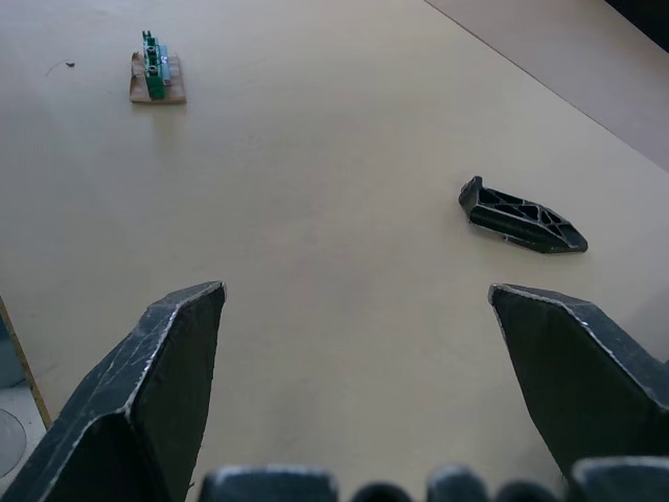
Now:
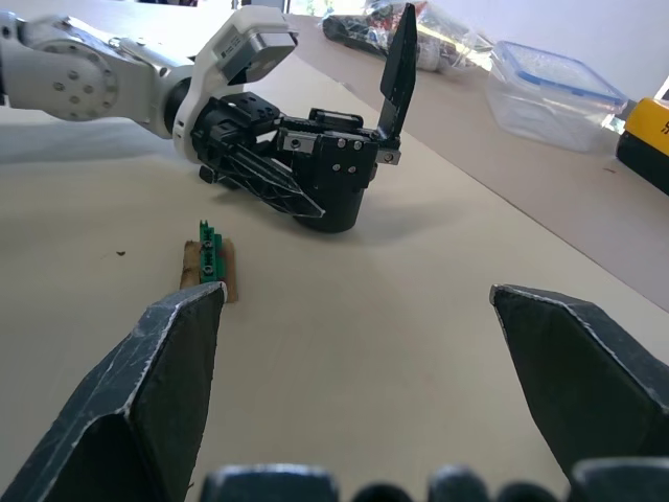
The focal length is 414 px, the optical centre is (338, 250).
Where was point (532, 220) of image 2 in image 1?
[483, 43]
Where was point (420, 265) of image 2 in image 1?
[362, 77]
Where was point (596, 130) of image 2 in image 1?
out of view
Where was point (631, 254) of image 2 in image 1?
[575, 73]
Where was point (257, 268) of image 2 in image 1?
[203, 77]
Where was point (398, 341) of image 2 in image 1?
[333, 134]
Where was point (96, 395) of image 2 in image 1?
on the gripper
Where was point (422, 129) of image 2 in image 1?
out of view
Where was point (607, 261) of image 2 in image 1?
[549, 79]
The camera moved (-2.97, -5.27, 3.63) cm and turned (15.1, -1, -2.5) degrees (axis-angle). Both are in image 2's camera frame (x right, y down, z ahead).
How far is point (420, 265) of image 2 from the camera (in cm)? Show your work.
In image 1: (362, 77)
Lens distortion: small
Corrected for the turn = (362, 77) rotated by (-15.1, 1, 2.5) degrees = (372, 196)
Disparity in y = 196 - 265 = -69 px
Pixels from centre = 196 - 250 = -54 px
Depth = (focal length * move down - pixels from centre * move ahead) / disparity = (414 * (-5.27) - (-54) * 3.63) / (-69) = (-2181.78 - (-196.02)) / (-69) = -1985.76 / (-69) = 28.8 cm
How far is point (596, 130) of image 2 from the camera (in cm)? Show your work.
In image 1: out of view, so can't triangulate
Depth by eye ≈ 54.0 cm
